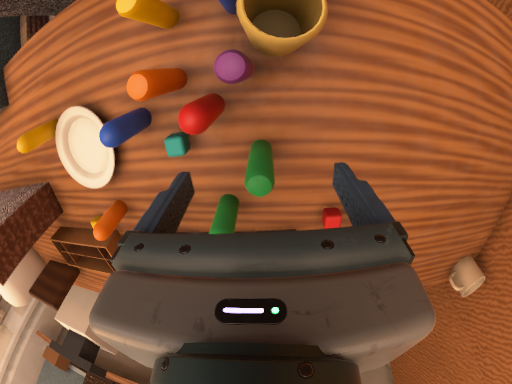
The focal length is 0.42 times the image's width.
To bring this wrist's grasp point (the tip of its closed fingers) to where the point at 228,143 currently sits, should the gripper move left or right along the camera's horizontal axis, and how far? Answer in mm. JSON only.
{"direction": "left", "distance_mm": 39}

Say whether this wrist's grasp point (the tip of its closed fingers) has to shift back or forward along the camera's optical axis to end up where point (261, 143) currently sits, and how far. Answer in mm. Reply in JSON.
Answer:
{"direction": "forward", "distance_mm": 83}

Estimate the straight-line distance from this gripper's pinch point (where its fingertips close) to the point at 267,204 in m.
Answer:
0.15

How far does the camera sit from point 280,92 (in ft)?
0.75

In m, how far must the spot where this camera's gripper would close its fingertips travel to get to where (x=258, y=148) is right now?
0.08

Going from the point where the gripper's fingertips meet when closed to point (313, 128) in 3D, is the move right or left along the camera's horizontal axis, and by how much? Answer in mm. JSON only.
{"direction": "right", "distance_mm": 66}

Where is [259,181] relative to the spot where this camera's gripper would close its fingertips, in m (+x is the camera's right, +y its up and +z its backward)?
(-0.001, -0.002, -0.022)

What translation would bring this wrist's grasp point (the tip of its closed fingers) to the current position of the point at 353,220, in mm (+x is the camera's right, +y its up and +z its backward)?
(53, -28, 45)

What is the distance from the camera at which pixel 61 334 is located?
125.8 cm

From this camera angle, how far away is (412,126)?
0.766ft

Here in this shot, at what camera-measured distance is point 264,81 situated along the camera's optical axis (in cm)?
22.2

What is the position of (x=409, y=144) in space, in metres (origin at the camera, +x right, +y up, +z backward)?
(0.220, 0.068, -0.248)

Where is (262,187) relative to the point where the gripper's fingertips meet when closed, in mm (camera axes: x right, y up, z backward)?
(1, -7, -25)

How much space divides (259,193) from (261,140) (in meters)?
0.09

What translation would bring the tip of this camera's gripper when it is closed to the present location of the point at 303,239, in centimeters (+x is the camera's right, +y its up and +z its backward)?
(1.2, -2.8, 9.1)

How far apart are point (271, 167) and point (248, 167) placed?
0.02 metres

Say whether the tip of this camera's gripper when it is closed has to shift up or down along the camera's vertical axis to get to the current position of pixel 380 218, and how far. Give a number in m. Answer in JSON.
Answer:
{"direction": "down", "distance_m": 0.024}

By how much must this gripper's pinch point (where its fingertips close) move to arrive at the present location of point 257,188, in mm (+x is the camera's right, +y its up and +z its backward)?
(-3, -8, -25)

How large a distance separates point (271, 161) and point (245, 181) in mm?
41

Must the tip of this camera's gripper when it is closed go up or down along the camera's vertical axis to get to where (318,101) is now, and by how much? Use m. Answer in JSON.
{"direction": "up", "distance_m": 0.096}
